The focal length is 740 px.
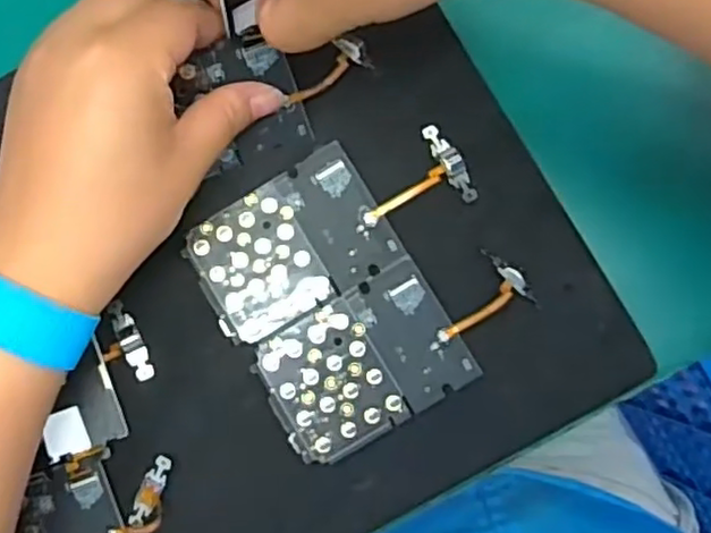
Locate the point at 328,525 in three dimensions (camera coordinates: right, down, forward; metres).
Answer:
(-0.012, 0.107, 0.310)

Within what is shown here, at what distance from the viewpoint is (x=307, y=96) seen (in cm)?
30.3

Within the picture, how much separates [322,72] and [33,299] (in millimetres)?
147

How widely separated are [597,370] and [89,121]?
0.712 ft

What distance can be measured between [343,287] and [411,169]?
0.184ft

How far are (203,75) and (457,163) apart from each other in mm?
109

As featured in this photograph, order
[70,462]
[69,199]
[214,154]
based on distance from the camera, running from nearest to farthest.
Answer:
[69,199]
[214,154]
[70,462]

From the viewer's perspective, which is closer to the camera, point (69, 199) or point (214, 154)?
point (69, 199)

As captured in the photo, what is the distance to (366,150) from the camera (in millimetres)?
311

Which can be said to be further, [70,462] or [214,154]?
[70,462]

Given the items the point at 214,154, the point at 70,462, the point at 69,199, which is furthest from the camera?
the point at 70,462

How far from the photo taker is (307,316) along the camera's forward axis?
0.307 meters

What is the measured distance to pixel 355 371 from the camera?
306mm

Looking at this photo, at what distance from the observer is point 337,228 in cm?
30.8

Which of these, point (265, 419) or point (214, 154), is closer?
point (214, 154)

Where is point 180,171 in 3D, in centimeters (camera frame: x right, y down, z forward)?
(-6.3, -3.4, 26.2)

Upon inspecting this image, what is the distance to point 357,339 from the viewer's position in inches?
12.07

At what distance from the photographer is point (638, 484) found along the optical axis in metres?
0.504

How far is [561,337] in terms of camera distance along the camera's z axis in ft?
1.017

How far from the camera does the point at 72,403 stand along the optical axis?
0.992 ft

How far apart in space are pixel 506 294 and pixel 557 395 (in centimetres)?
4.6

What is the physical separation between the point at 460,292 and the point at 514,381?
0.136 ft

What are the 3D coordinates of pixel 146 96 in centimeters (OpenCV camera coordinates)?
(-6.8, -5.5, 23.7)
